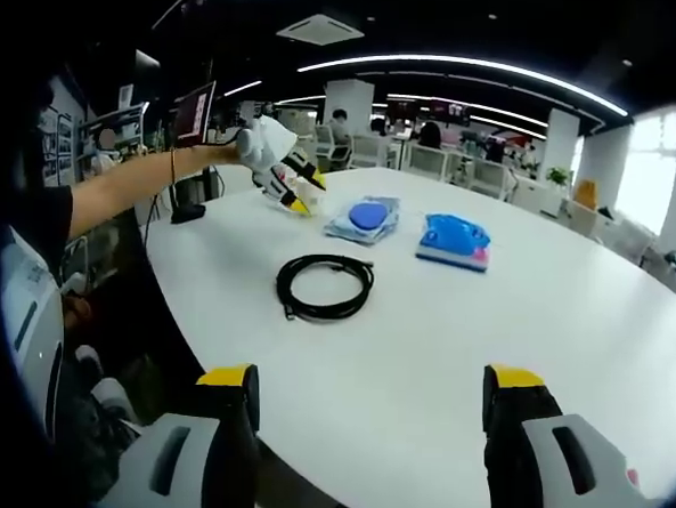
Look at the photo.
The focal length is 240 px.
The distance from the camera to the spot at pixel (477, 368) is 20.5 cm.
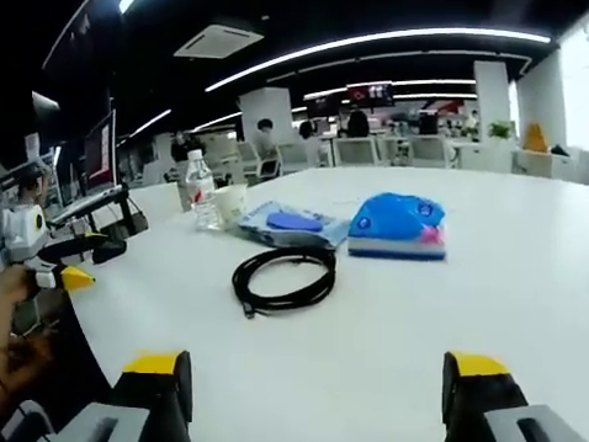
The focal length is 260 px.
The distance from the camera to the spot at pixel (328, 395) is 14.9 cm.
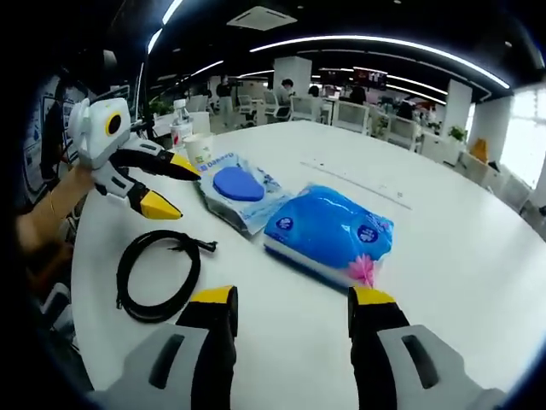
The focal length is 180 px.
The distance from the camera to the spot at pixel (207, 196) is 25.8 cm.
